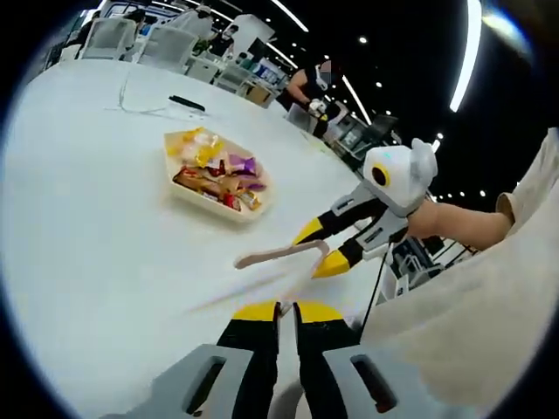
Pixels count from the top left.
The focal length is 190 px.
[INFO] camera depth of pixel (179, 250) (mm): 172
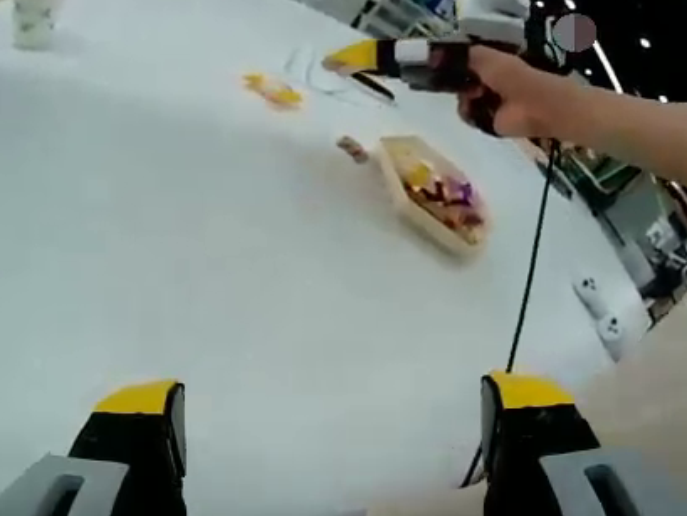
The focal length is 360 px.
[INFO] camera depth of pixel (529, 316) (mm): 475
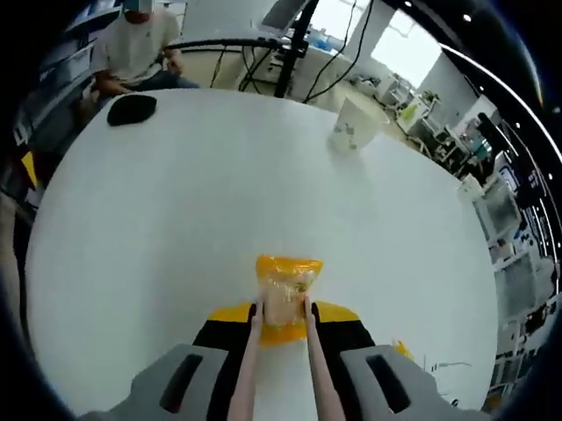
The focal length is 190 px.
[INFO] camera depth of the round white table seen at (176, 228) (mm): 149
